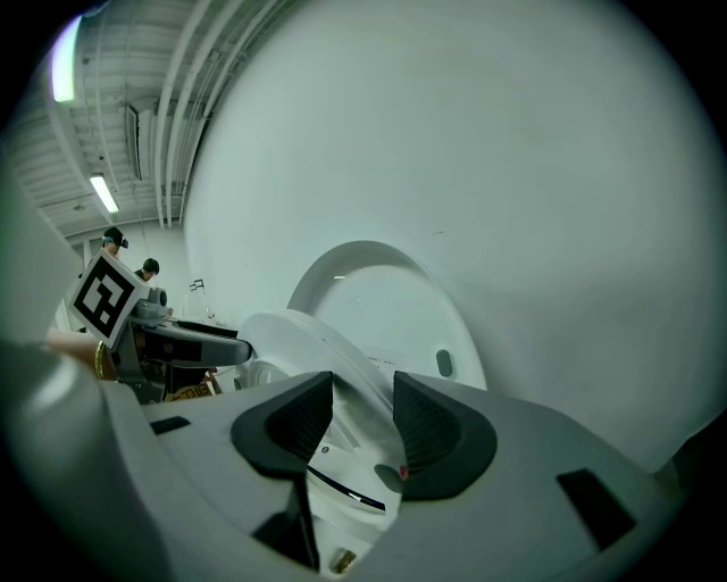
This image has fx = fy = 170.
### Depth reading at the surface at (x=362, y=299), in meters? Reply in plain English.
About 0.296 m from the camera.

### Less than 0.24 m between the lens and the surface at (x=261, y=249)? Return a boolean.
false

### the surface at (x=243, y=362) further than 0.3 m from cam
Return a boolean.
false

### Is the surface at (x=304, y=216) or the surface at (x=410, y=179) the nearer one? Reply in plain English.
the surface at (x=410, y=179)

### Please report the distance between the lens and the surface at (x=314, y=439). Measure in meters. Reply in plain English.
0.079 m, roughly.

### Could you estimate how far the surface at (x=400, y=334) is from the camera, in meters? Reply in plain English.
About 0.261 m from the camera.

